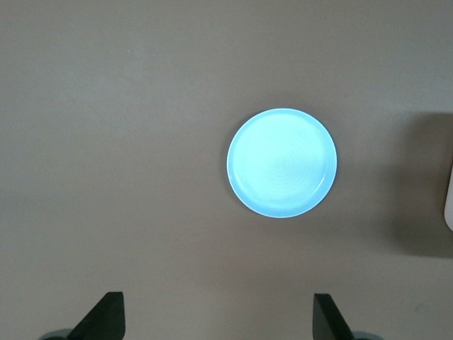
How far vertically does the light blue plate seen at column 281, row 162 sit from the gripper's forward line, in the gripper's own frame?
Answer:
7 centimeters up
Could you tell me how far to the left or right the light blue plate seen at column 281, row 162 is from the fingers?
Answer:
8 centimeters right
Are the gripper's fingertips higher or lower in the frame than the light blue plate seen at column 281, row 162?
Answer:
lower
